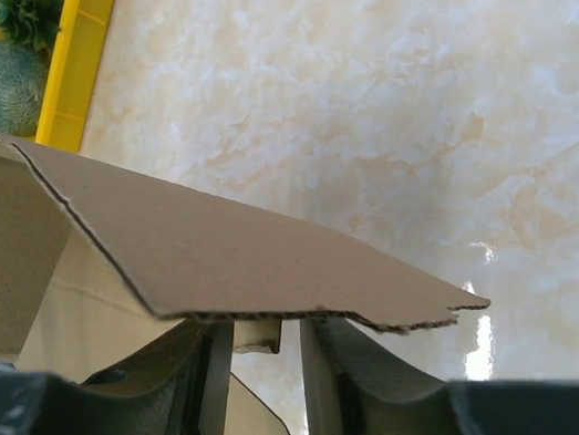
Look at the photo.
depth check: the surface at <503, 78> beyond the surface at <318, 163>? No.
What's the camera's distance to the surface at <519, 27>? Round it. 31 cm.
The surface at <519, 27> is how far from the surface at <324, 185>? Round it. 18 cm.
Quick one: the surface at <324, 185> or the surface at <71, 404>, which is farther out from the camera? The surface at <324, 185>.
Compute the depth of the surface at <144, 374> in camera coordinates. Round it. 7 cm.
What is the depth value of the surface at <244, 0>? Round it. 44 cm.
Please give distance of the surface at <318, 163> from the surface at <244, 0>. Round it. 19 cm.
How far are the surface at <144, 374> and the surface at <503, 78> from each other? Round it. 32 cm.
